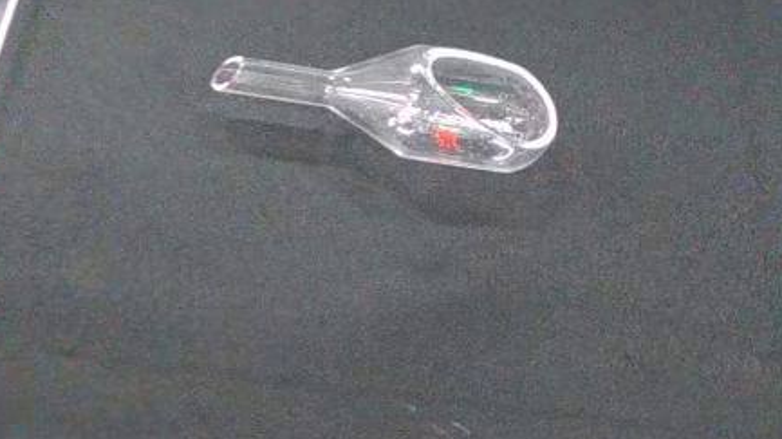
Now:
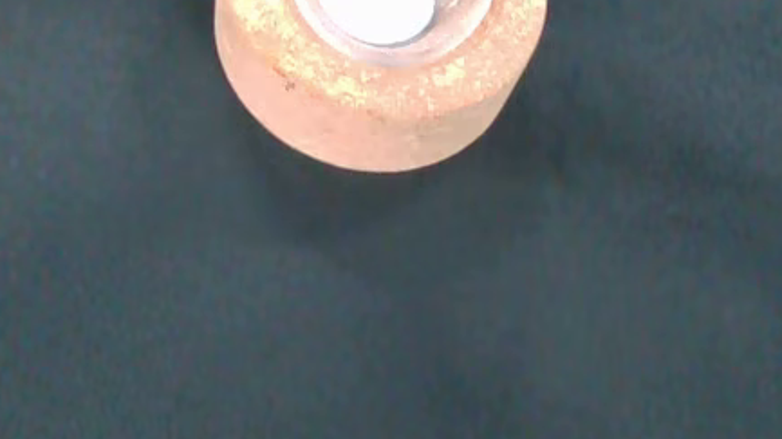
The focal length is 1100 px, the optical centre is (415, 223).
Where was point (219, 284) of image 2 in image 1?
out of view
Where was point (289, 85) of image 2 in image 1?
out of view
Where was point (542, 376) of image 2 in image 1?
out of view
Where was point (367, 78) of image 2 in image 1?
out of view
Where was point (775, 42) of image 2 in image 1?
[153, 435]
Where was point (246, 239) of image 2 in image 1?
out of view
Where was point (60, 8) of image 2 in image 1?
out of view
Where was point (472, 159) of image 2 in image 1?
out of view
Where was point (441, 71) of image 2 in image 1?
out of view
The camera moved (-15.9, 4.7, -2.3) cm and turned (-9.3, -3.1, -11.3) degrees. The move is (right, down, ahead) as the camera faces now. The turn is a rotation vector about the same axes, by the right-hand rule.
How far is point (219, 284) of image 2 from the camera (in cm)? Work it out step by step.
In image 1: out of view, so can't triangulate
Depth ~ 25.3 cm
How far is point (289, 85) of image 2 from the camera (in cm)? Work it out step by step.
In image 1: out of view, so can't triangulate
Depth ~ 24.5 cm
